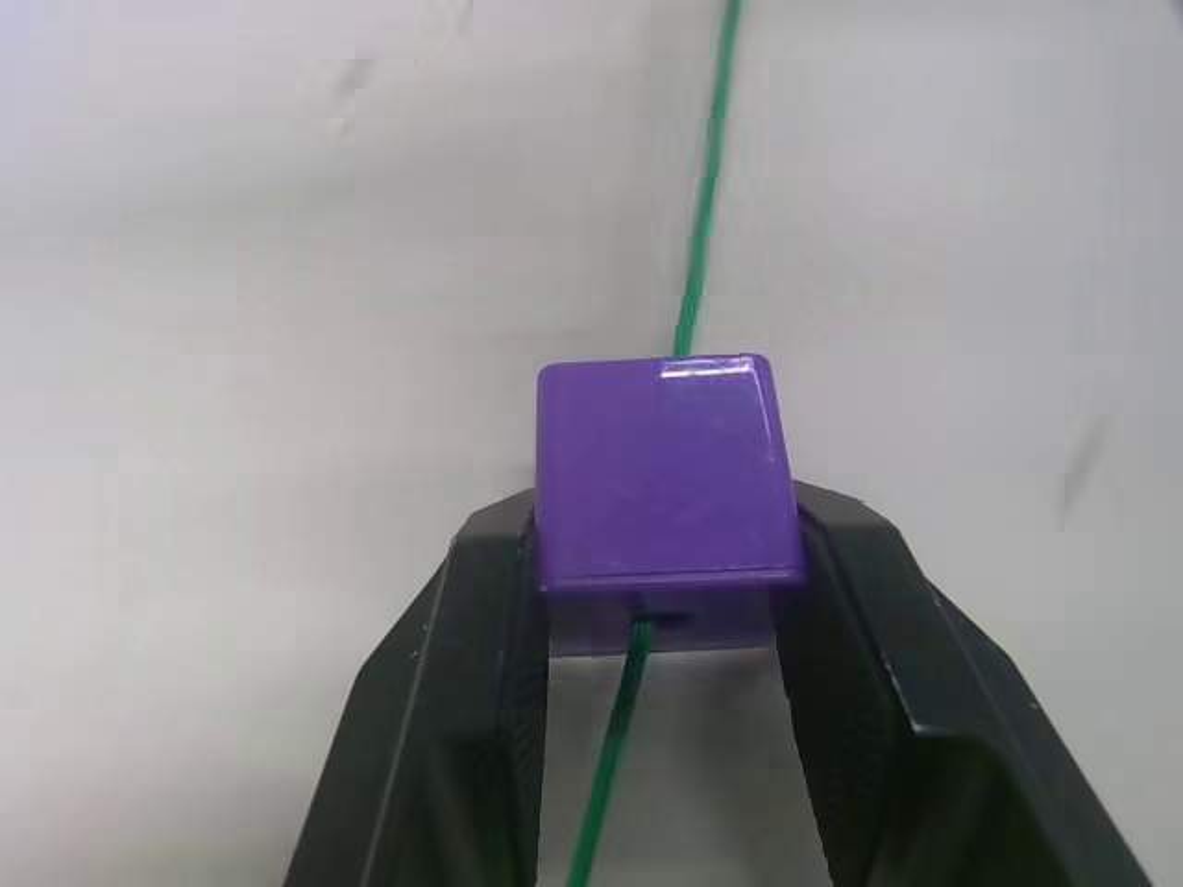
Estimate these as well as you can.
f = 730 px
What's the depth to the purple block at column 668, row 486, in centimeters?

8.0 centimeters

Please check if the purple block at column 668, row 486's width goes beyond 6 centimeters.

no

